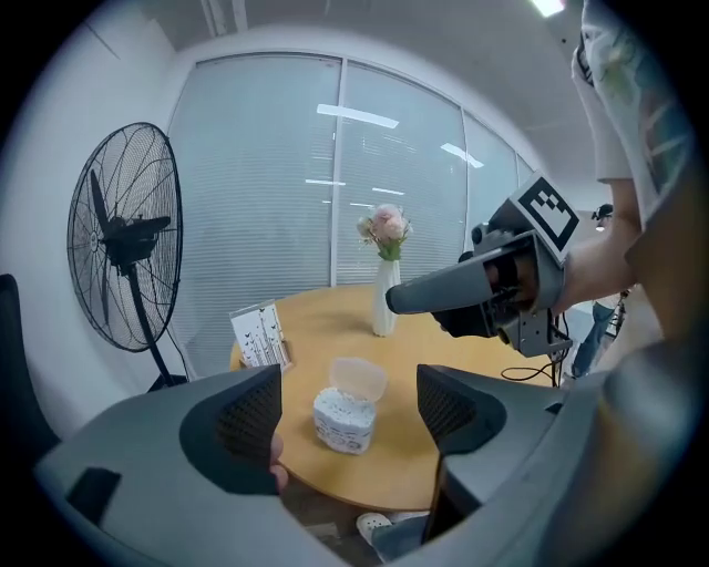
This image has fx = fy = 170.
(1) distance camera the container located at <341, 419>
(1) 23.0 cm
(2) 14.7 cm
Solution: 2
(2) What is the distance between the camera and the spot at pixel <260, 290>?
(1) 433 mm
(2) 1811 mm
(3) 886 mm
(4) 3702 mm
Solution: 3
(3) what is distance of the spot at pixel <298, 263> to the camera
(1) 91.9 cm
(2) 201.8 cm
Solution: 1
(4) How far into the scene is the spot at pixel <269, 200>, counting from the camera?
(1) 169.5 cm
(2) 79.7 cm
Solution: 2
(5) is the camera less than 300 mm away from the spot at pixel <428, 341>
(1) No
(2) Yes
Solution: 1
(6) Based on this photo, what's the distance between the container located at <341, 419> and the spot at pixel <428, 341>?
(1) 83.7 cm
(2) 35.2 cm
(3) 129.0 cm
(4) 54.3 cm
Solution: 2
